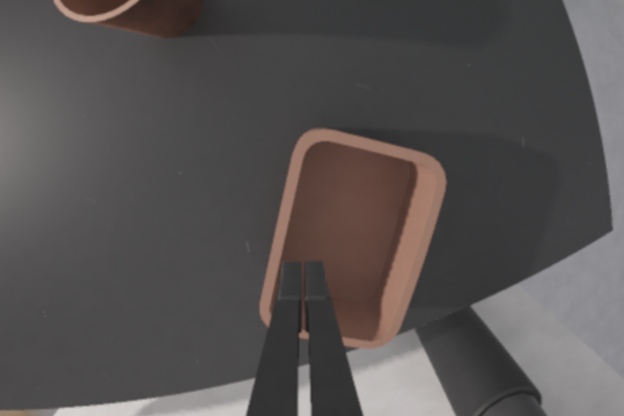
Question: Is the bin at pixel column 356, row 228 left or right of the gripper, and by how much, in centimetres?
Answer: Right by 4.0 centimetres.

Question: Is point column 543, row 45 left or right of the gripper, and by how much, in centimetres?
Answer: Right by 19.5 centimetres.

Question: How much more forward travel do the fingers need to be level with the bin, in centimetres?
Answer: 13.1 centimetres.

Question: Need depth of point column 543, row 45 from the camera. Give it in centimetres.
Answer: 23.8 centimetres.

